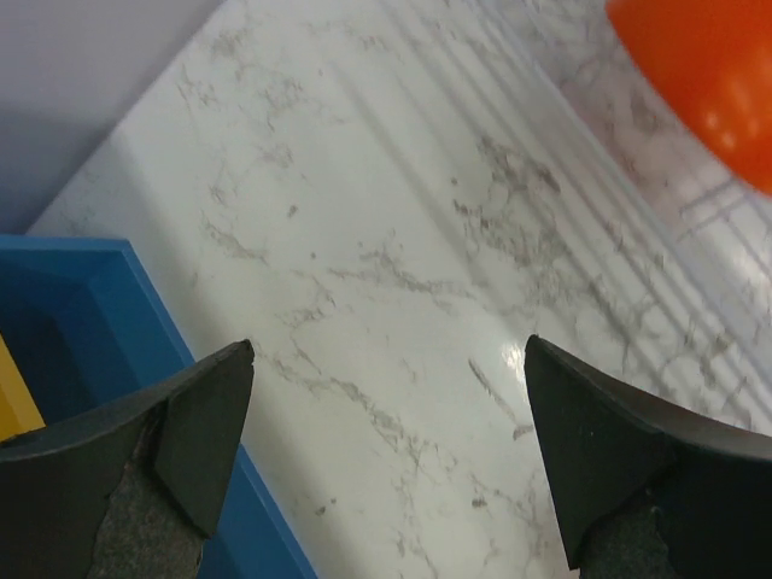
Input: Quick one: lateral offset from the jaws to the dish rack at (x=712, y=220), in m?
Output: Right 0.182m.
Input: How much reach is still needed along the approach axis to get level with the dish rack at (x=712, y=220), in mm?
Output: 119mm.
